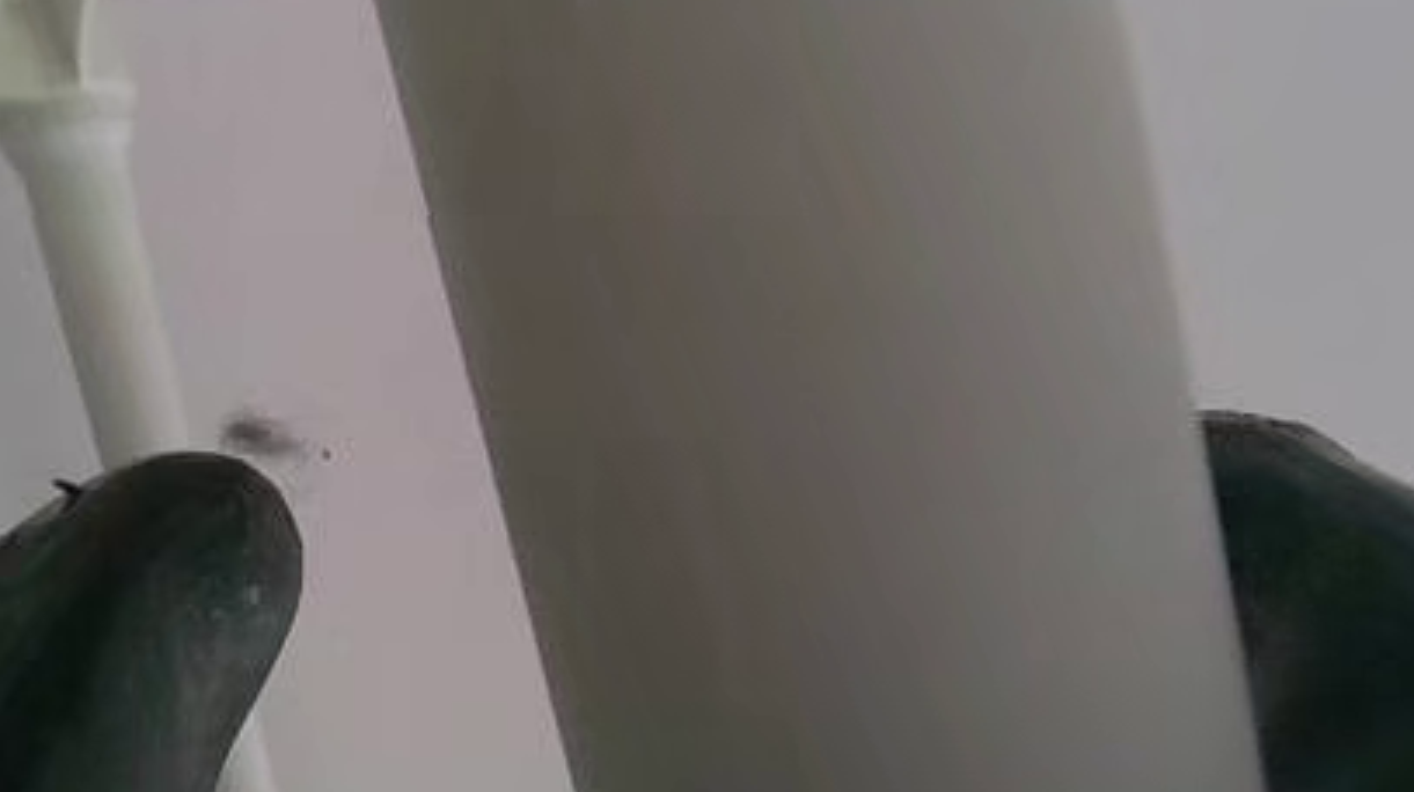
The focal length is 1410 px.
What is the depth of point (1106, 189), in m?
0.067
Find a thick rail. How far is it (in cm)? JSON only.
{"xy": [752, 241], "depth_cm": 6.1}
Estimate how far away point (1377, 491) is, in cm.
7.4
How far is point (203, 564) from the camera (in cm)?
8.3
